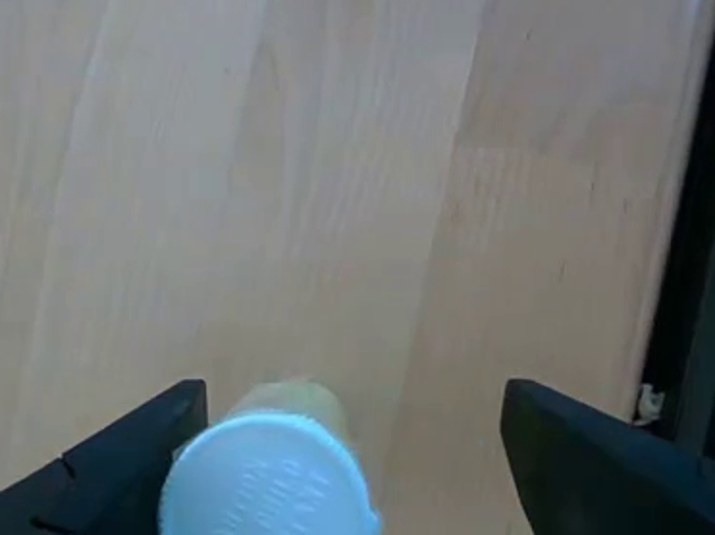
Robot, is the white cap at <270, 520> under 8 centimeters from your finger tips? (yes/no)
Yes.
